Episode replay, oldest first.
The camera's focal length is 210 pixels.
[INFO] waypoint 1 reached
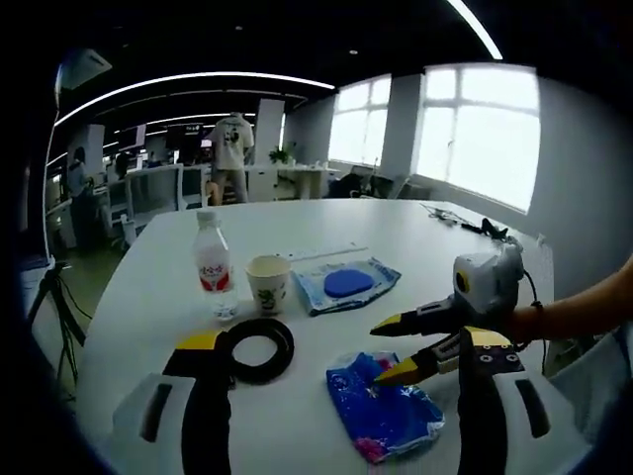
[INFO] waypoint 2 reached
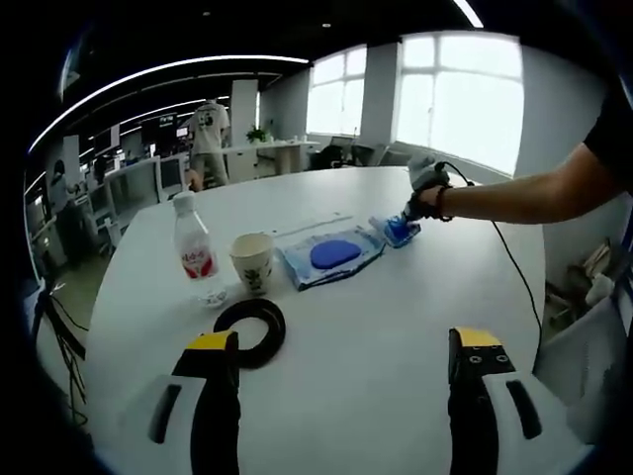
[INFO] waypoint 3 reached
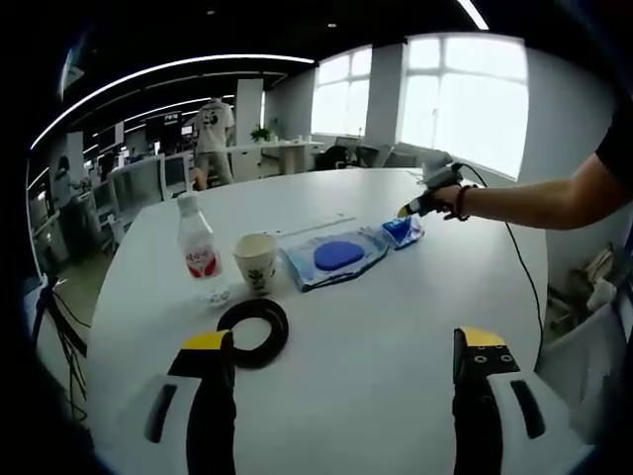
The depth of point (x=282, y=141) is 322.4 cm.
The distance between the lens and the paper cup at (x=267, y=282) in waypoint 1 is 28.6 cm.
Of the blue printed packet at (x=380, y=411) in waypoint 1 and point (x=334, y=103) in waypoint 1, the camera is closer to the blue printed packet at (x=380, y=411) in waypoint 1.
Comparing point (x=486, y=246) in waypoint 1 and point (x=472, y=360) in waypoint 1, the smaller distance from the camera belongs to point (x=472, y=360) in waypoint 1.
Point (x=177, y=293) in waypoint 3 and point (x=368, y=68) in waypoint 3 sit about 380.4 cm from each other.
